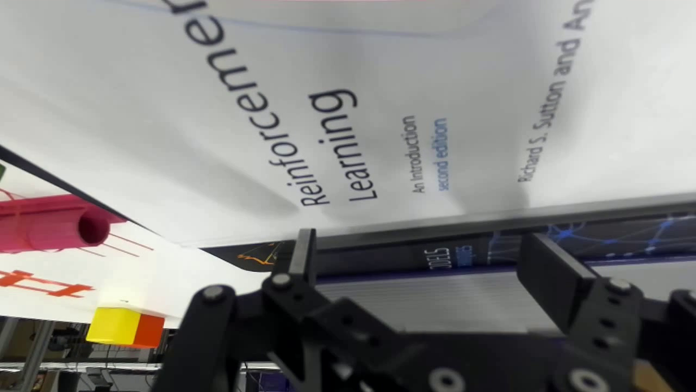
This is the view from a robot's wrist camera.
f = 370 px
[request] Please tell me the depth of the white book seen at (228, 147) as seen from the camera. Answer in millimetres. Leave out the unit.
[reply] 117
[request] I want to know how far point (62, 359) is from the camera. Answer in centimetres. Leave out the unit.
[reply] 286.7
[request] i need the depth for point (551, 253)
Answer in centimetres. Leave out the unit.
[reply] 13.3
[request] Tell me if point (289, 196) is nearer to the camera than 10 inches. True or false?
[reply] true
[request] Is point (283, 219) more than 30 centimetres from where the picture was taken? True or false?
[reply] false
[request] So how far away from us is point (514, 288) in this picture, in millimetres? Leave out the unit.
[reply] 186
